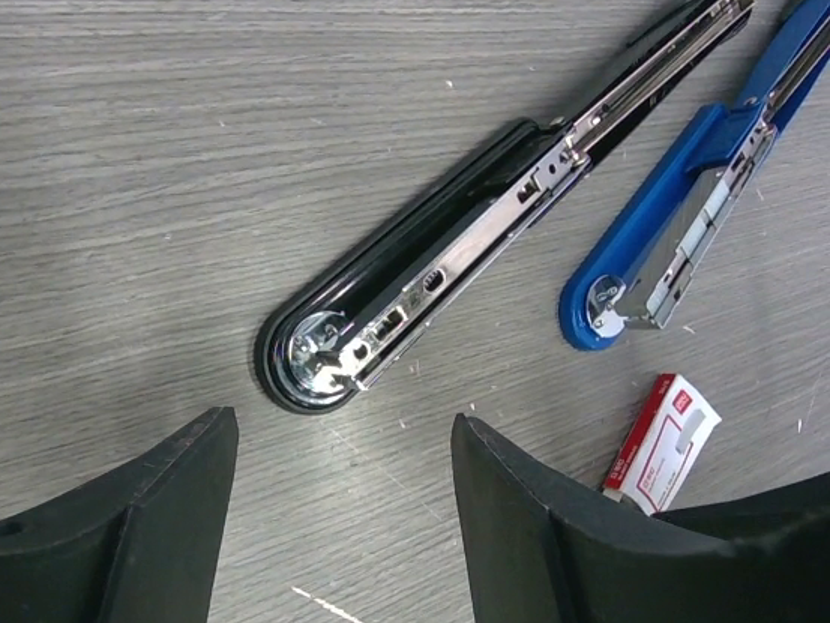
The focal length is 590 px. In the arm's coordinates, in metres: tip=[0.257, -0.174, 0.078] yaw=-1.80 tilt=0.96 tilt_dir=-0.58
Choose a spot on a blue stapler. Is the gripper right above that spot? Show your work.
Blue stapler: at (631, 284)
Where the gripper would land: (261, 401)
Error right in the picture ≈ 0.159 m
Error up in the picture ≈ 0.048 m
Picture right, in the arm's axes = (cos(yaw), sin(yaw)) = (cos(-1.80), sin(-1.80)) = (-0.227, -0.974)
Picture up, in the arm's axes = (-sin(yaw), cos(yaw)) = (0.974, -0.227)
Move = error right · picture right + error up · picture up = 0.159 · (-0.227, -0.974) + 0.048 · (0.974, -0.227) = (0.011, -0.166) m
Goal = tip + move = (0.257, -0.174) + (0.011, -0.166) = (0.268, -0.340) m
Distance to move = √(0.011² + (-0.166)²) = 0.166 m
Lined up (within 0.02 m)? 0.166 ≥ 0.02, so no
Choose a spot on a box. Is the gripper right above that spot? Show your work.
Box: at (668, 436)
Where the gripper would land: (261, 401)
Error right in the picture ≈ 0.201 m
Error up in the picture ≈ -0.022 m
Picture right, in the arm's axes = (cos(yaw), sin(yaw)) = (cos(-1.80), sin(-1.80)) = (-0.227, -0.974)
Picture up, in the arm's axes = (-sin(yaw), cos(yaw)) = (0.974, -0.227)
Move = error right · picture right + error up · picture up = 0.201 · (-0.227, -0.974) + (-0.022) · (0.974, -0.227) = (-0.067, -0.191) m
Goal = tip + move = (0.257, -0.174) + (-0.067, -0.191) = (0.190, -0.365) m
Distance to move = √((-0.067)² + (-0.191)²) = 0.202 m
Lined up (within 0.02 m)? 0.202 ≥ 0.02, so no
